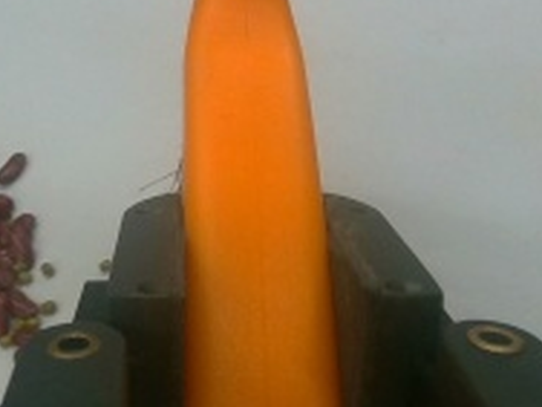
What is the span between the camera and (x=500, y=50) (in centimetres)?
27.8

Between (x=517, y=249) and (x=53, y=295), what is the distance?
6.27 inches

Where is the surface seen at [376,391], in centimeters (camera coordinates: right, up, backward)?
(1.3, -2.3, -7.8)

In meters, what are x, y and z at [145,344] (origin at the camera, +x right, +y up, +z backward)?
(-0.015, -0.017, -0.073)

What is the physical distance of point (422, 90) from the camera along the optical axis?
26.8 centimetres

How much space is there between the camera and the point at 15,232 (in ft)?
0.786

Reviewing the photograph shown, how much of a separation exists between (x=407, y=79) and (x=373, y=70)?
0.051ft

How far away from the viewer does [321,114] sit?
26.6 centimetres

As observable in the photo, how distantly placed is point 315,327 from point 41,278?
16.8 centimetres

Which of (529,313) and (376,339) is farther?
(529,313)

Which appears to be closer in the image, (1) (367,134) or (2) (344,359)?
(2) (344,359)

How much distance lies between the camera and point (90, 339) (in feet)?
0.231

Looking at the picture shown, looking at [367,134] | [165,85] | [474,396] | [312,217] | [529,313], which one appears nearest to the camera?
[474,396]

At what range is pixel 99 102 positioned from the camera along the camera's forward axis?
0.944ft

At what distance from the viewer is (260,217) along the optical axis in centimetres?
8.2

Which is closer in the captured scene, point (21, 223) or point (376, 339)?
point (376, 339)

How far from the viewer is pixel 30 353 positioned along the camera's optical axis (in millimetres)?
67

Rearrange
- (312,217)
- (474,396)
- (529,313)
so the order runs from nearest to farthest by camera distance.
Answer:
1. (474,396)
2. (312,217)
3. (529,313)

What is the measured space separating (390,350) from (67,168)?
8.39 inches

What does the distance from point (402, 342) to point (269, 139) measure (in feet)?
0.102

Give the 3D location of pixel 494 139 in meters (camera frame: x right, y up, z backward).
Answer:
(0.082, 0.023, -0.245)

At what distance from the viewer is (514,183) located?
0.760ft

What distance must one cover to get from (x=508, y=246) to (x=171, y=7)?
0.211 meters
